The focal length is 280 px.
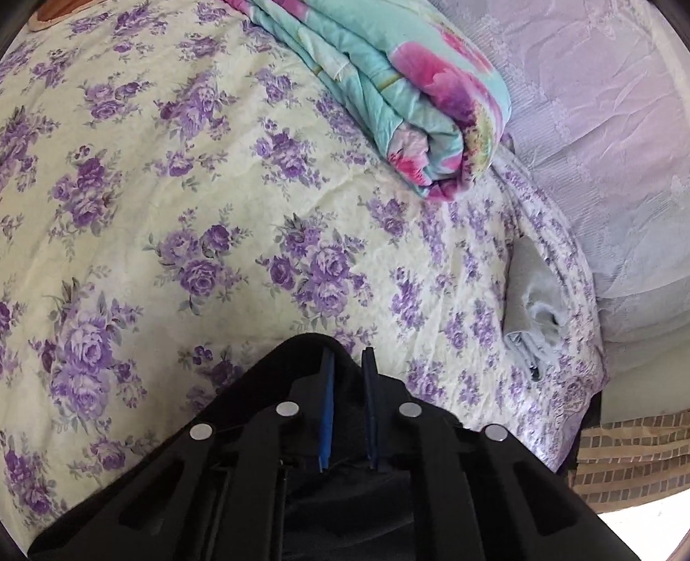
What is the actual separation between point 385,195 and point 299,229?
0.328 feet

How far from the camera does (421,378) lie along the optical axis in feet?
0.768

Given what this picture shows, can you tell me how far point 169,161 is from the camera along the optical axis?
0.130 metres

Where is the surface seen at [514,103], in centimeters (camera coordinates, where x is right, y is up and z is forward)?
(36.3, 38.5, 42.7)

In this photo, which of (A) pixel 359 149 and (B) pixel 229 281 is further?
(A) pixel 359 149

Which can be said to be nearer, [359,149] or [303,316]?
[303,316]

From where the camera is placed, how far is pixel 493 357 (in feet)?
1.129

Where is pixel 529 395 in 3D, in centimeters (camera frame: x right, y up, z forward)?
(36.4, -22.5, 42.8)

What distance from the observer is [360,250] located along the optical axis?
0.208 m

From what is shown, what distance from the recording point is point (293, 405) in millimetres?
77

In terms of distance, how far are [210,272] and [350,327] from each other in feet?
0.323

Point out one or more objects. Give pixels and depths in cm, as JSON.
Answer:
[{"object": "floral bedsheet", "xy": [178, 207], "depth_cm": 13.3}, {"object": "teal floral quilt", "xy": [396, 94], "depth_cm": 22.1}]

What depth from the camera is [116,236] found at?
4.20 inches

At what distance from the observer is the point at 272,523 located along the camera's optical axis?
0.039 meters

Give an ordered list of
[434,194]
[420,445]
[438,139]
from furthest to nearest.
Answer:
[434,194], [438,139], [420,445]

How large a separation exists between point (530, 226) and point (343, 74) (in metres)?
0.495

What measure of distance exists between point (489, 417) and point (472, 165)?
0.316m

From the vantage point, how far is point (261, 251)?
0.528 ft
